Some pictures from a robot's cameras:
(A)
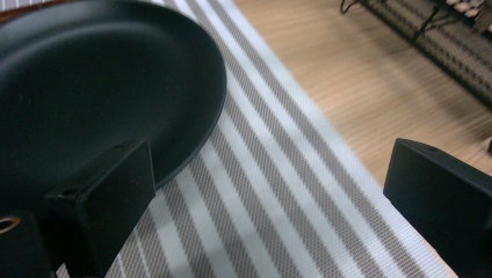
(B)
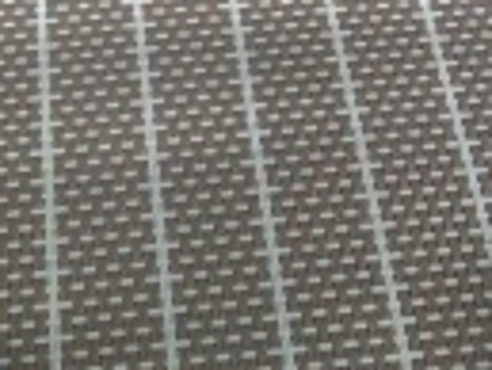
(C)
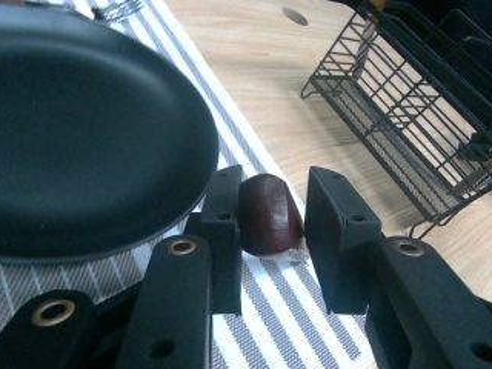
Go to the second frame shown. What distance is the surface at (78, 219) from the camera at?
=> about 99 mm
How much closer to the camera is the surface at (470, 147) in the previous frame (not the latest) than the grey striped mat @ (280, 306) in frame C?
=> 118 mm
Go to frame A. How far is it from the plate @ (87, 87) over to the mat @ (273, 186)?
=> about 170 mm
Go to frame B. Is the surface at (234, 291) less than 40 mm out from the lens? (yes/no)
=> no
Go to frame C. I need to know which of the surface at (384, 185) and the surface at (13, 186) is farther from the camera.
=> the surface at (384, 185)
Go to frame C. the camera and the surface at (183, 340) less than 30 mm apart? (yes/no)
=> no
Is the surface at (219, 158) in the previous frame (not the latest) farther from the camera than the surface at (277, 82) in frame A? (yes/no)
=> no
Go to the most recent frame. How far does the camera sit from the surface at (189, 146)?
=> about 248 mm
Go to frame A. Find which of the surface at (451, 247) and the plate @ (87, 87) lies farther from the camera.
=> the plate @ (87, 87)
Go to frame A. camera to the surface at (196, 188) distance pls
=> about 175 mm
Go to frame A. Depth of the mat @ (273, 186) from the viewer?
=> about 178 mm
